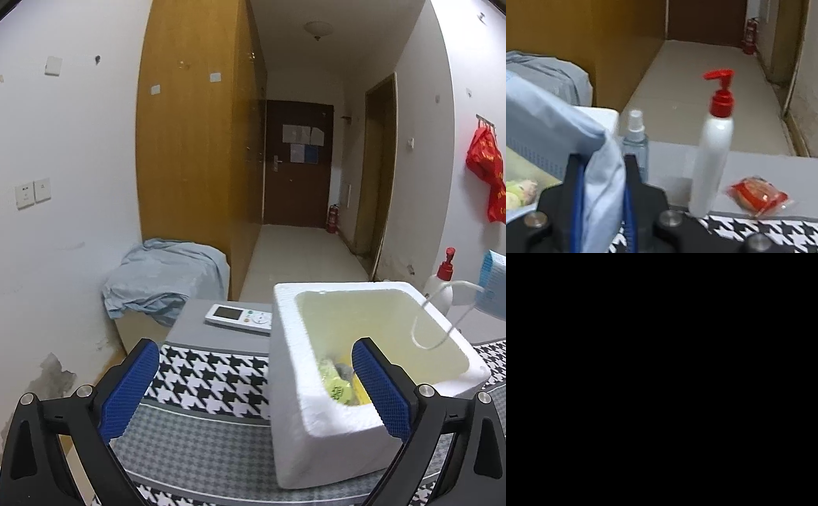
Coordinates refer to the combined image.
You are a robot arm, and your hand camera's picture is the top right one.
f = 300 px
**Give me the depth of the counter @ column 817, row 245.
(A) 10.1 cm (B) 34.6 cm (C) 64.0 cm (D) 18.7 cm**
(B) 34.6 cm

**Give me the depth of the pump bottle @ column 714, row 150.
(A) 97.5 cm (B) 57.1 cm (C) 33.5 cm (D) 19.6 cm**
(C) 33.5 cm

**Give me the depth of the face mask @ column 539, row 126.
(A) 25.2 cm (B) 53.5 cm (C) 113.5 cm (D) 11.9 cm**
(D) 11.9 cm

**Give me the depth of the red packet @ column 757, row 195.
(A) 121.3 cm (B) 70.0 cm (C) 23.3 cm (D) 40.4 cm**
(D) 40.4 cm

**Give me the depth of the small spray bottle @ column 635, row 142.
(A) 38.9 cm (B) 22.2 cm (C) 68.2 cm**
(A) 38.9 cm

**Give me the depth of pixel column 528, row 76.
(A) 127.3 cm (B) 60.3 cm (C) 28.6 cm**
(A) 127.3 cm

